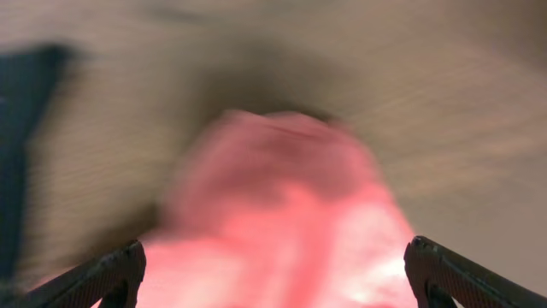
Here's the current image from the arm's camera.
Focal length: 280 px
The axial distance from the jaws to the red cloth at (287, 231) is 3.9in.
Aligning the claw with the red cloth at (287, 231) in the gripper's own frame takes 0.4in right and 3.1in down.
